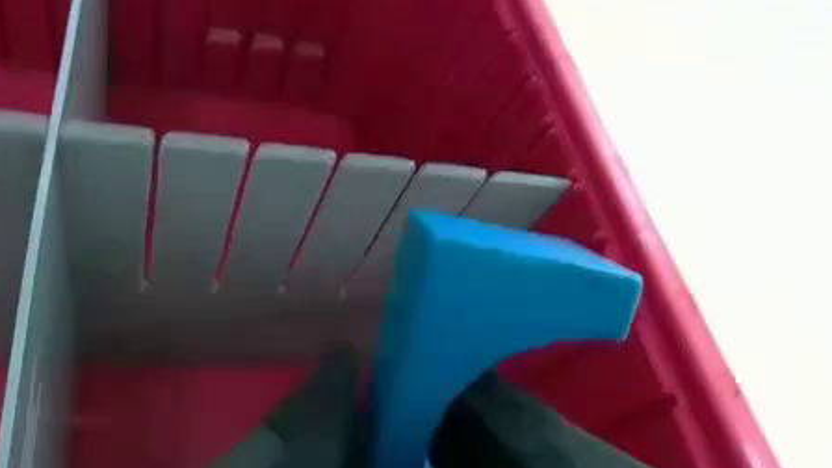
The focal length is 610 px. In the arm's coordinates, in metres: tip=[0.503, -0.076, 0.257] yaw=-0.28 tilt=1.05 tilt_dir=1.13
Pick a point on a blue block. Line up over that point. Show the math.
Blue block: at (470, 335)
Going straight down, the gripper lands at: (405, 375)
Error right in the picture ≈ -0.003 m
Error up in the picture ≈ -0.009 m, after correcting for the viewing angle (in raw pixels, the point is above the landing spot)
Picture right, in the arm's axes = (cos(yaw), sin(yaw)) = (cos(-0.28), sin(-0.28)) = (0.961, -0.276)
Picture up, in the arm's axes = (-sin(yaw), cos(yaw)) = (0.276, 0.961)
Move = error right × picture right + error up × picture up = -0.003 × (0.961, -0.276) + (-0.009) × (0.276, 0.961) = (-0.005, -0.008) m
Target = tip + move = (0.503, -0.076) + (-0.005, -0.008) = (0.498, -0.084) m
Length of the move = √((-0.005)² + (-0.008)²) = 0.009 m
Lined up before moving (within 0.02 m)? 0.009 < 0.02, so yes
